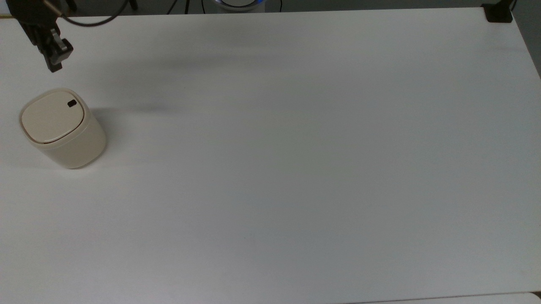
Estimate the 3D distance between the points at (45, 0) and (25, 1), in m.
0.03
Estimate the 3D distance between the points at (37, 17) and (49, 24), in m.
0.02
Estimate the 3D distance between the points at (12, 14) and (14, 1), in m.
0.03
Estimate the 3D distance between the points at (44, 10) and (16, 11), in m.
0.04
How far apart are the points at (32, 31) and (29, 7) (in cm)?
8.0
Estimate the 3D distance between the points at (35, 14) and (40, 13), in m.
0.007
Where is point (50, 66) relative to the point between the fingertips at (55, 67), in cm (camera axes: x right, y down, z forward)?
0.1, 0.2, -1.8
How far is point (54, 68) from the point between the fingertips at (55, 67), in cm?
1.9
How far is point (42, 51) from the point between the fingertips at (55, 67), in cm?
4.4
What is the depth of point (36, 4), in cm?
56.2
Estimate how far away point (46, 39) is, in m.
0.62
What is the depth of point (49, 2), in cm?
57.5
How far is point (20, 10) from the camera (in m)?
0.56
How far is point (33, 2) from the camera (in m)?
0.56
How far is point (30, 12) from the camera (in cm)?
56.7
